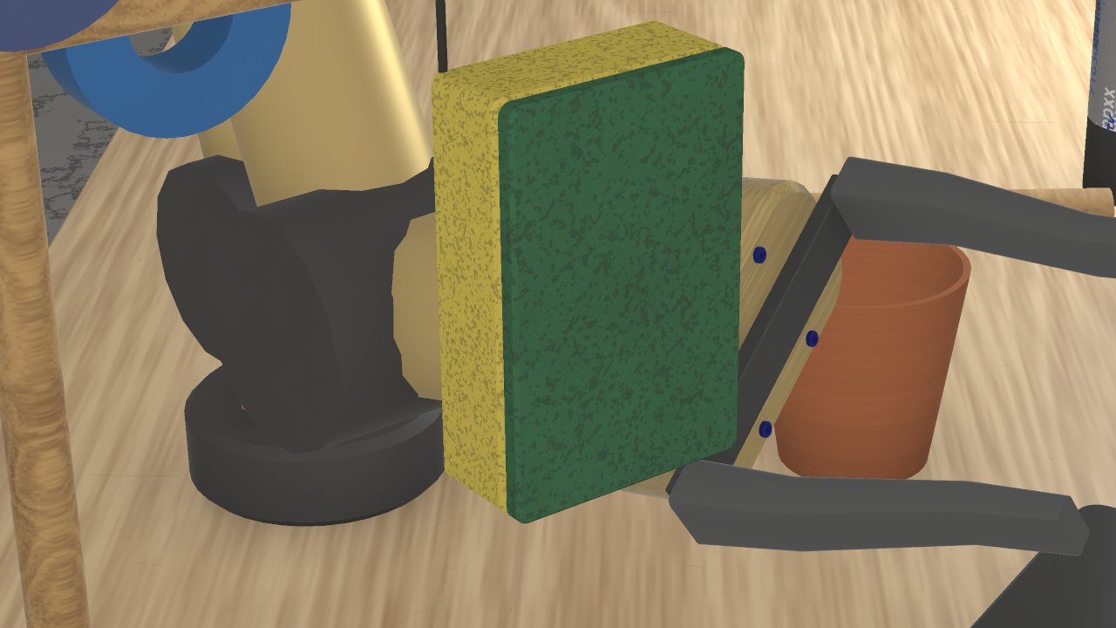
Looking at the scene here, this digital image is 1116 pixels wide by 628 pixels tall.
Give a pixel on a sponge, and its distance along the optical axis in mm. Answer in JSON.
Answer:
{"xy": [588, 263], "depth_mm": 572}

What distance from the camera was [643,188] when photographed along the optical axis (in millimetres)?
575

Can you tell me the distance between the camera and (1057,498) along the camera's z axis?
24.34 inches

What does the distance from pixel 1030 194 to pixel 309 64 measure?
0.52 meters

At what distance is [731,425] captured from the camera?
24.38 inches

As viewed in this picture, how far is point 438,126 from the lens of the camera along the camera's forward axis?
0.57m

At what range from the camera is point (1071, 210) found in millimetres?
679

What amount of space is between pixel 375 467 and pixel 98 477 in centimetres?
12.7

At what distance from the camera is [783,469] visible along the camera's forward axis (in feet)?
3.31

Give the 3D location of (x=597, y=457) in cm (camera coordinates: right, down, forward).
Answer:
(1.0, 3.5, 59.5)

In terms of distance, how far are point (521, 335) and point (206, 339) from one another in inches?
16.67

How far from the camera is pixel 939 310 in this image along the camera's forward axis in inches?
37.72

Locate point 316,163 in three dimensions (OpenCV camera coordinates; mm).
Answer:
(-78, -49, 795)

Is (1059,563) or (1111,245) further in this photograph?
(1059,563)

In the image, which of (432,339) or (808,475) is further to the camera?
(808,475)

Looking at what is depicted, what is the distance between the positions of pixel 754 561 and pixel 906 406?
9.3 cm

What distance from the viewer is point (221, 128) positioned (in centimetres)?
94.3

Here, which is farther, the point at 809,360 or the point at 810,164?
the point at 810,164
